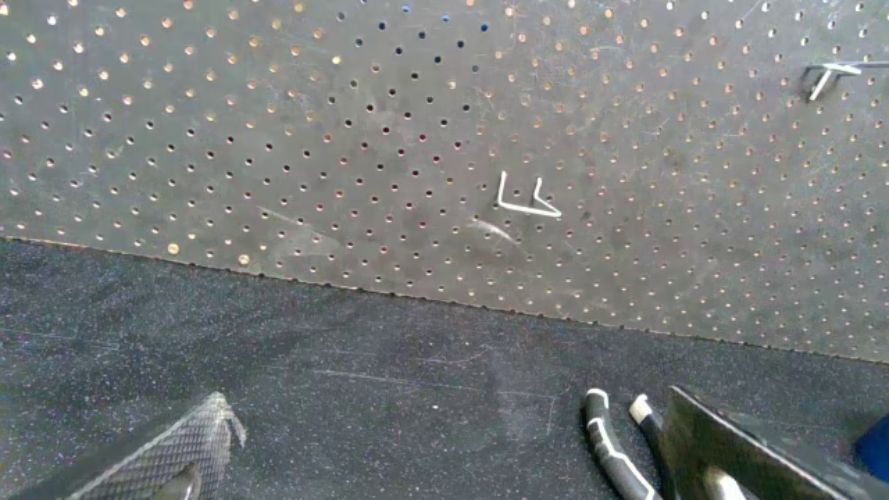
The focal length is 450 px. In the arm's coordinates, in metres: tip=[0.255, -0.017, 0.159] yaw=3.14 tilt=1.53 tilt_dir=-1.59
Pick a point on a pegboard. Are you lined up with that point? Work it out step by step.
Pegboard: pixel (282, 139)
Where the gripper would land if lowered straight down: below the image
Offset right in the image ≈ -0.115 m
Offset up in the image ≈ 0.237 m
Image right, in the arm's axes = (cos(yaw), sin(yaw)) = (cos(3.14), sin(3.14)) = (-1.000, 0.002)
Image up, in the arm's axes = (-sin(yaw), cos(yaw)) = (-0.002, -1.000)
Move = offset right · image right + offset up · image up = -0.115 · (-1.000, 0.002) + 0.237 · (-0.002, -1.000) = (0.115, -0.237) m
Goal = tip + move = (0.255, -0.017) + (0.115, -0.237) = (0.370, -0.254) m
Distance to move = √(0.115² + (-0.237)²) = 0.263 m
Lined up (within 0.02 m)? 0.263 ≥ 0.02, so no
